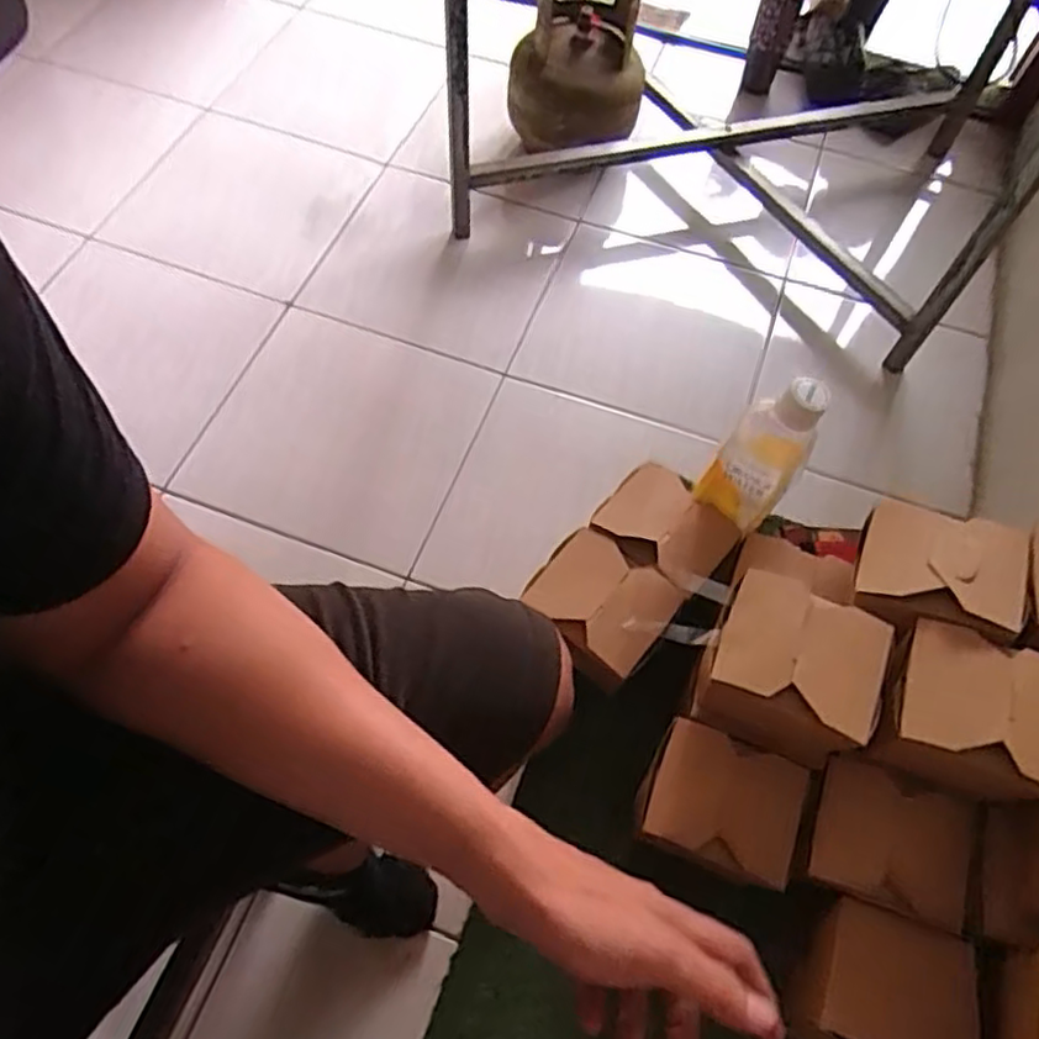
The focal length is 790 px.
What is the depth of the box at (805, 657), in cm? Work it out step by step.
Opposite edges: (705, 652), (873, 731)
Actual size ≈ 12.1 cm
Size in pixels = √((873 - 705)² + (731 - 652)²) = 186 px
Distance from the camera = focal length · actual size / size in pixels = 790 · 12.1 / 186 = 51.4 cm
